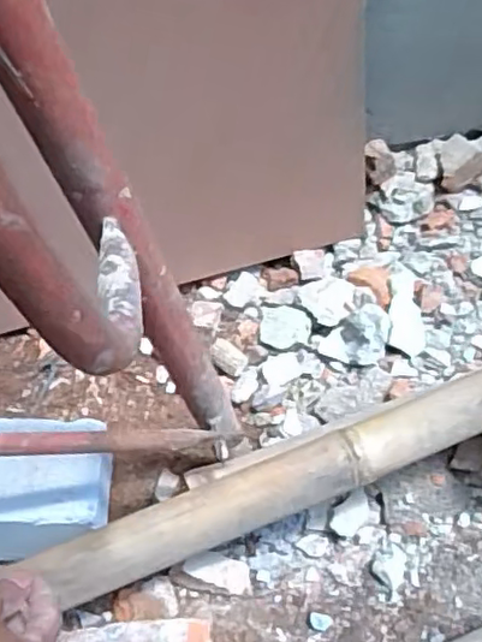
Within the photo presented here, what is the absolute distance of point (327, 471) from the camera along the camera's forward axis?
0.736m

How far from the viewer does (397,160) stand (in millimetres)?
1046

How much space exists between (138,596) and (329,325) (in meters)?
0.421

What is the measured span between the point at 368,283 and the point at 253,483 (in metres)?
0.369

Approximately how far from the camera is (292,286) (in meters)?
1.013

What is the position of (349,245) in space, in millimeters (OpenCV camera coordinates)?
(151, -102, 1025)

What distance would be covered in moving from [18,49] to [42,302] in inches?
6.88

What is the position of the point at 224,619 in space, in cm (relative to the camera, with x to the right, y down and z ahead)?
(-1.9, 34.1, 80.4)

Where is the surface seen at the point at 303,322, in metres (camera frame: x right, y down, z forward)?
(0.085, 0.005, 0.985)

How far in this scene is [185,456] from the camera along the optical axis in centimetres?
92.1

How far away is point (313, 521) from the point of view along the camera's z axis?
0.872m

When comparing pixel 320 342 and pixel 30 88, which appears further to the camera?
pixel 320 342

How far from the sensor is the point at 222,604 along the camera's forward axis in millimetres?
817

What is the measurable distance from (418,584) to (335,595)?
9.9cm

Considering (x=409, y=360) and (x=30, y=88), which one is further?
(x=409, y=360)

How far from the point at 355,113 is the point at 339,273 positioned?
20.9 centimetres

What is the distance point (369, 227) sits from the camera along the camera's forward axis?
103.0 cm

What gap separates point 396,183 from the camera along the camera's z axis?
101.0 centimetres

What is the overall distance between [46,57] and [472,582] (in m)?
0.725

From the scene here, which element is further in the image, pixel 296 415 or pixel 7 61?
pixel 296 415

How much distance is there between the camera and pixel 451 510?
0.869m
